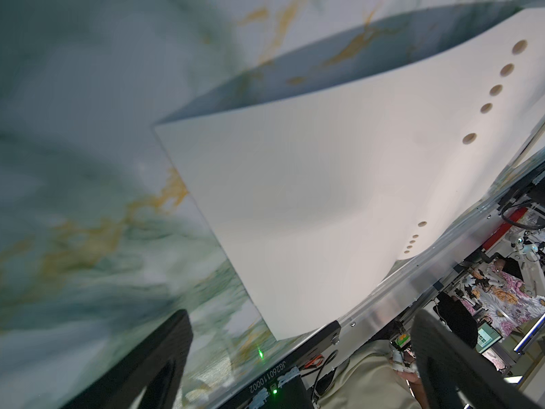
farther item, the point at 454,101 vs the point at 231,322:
the point at 231,322
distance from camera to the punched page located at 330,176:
92 millimeters
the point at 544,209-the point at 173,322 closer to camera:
the point at 173,322
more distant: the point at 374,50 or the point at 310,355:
the point at 310,355
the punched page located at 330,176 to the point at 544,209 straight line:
596 millimeters
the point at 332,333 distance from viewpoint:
297 millimeters
